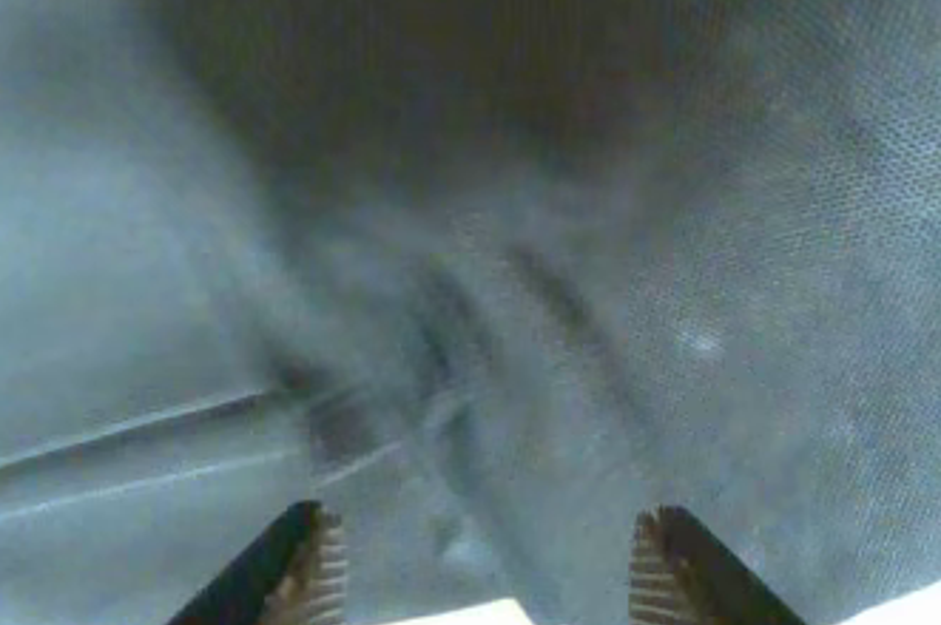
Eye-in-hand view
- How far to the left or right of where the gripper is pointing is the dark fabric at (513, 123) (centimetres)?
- 0.4 centimetres right
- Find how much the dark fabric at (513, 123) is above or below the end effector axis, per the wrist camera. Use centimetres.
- 2.6 centimetres up
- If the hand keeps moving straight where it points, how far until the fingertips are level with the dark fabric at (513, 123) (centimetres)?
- 6.0 centimetres
